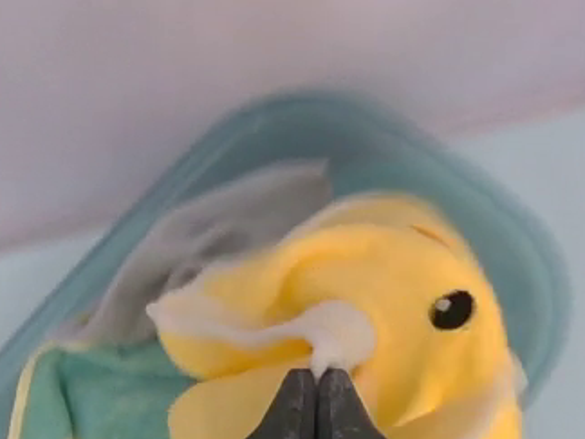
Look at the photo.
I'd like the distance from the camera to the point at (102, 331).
41.4 centimetres.
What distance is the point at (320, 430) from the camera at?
10.5 centimetres.
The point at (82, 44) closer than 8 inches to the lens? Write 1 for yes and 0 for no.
0
